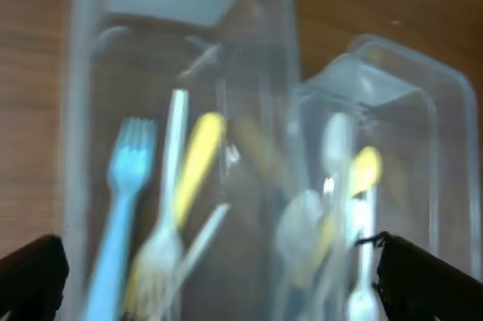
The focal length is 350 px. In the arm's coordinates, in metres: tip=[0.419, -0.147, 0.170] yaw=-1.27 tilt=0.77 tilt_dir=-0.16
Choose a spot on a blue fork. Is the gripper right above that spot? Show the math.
Blue fork: at (130, 169)
Going straight down, the gripper lands at: (126, 221)
Offset right in the image ~ 0.000 m
Offset up in the image ~ 0.039 m
Image right, in the arm's axes = (cos(yaw), sin(yaw)) = (cos(-1.27), sin(-1.27)) = (0.296, -0.955)
Image up, in the arm's axes = (-sin(yaw), cos(yaw)) = (0.955, 0.296)
Move = offset right * image right + offset up * image up = 0.000 * (0.296, -0.955) + 0.039 * (0.955, 0.296) = (0.037, 0.012) m
Goal = tip + move = (0.419, -0.147) + (0.037, 0.012) = (0.456, -0.135) m
Length of the move = sqrt(0.037**2 + 0.012**2) = 0.039 m
Lined up (within 0.02 m)? 0.039 >= 0.02, so no
